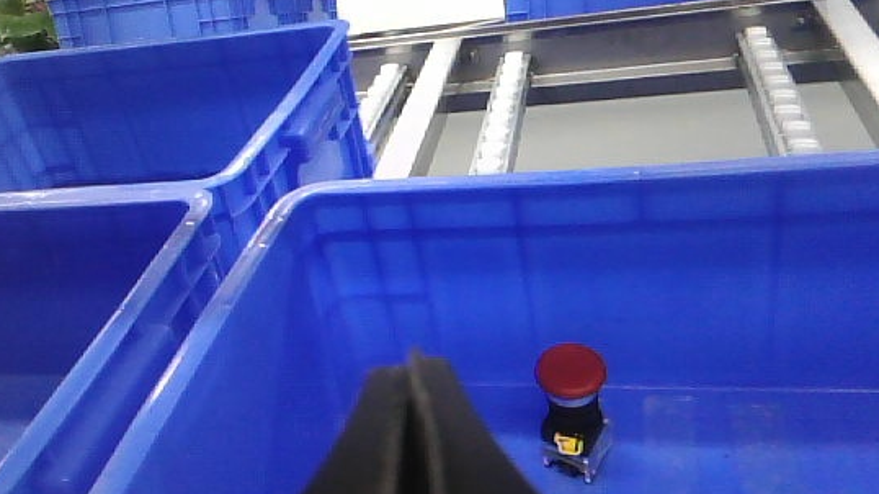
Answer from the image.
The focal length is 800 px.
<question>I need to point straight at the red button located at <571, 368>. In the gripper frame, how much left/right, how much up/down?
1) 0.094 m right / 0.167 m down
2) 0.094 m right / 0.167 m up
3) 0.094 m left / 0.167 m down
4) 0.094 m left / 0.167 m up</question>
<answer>1)</answer>
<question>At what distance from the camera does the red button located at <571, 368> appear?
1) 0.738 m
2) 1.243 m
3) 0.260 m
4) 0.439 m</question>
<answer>4)</answer>
